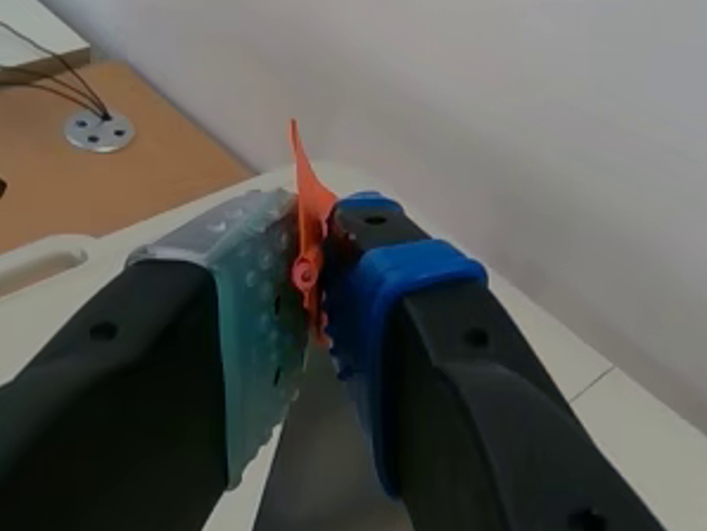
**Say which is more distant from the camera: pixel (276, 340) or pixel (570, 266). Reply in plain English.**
Pixel (570, 266) lies farther out.

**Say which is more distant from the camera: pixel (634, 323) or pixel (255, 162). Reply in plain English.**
Pixel (255, 162) lies farther out.

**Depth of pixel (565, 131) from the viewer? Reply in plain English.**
It's about 71.8 cm away.

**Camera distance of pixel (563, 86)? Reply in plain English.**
70.1 cm, roughly.

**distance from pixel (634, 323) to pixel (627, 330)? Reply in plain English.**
About 1.2 cm.

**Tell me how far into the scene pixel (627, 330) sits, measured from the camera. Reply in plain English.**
It's 75.3 cm away.

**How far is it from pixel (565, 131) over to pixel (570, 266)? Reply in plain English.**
Straight line: 11.8 cm.

